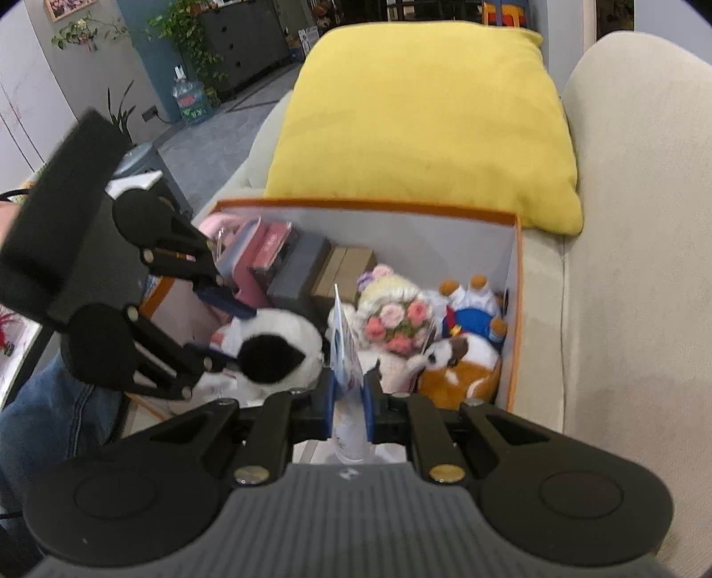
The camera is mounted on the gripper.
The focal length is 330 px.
Q1. Do you have the brown-white plush in sight?
A1. Yes

Q2. Depth-wise, the spot at pixel (501, 218) or the spot at pixel (351, 20): which comes first?
A2. The spot at pixel (501, 218)

Q3. the spot at pixel (142, 74) further from lens than the spot at pixel (378, 57)
A3. Yes

Q4. Find the yellow cushion and give the pixel. If something is missing from the image, reply 'N/A'.
A4. (423, 125)

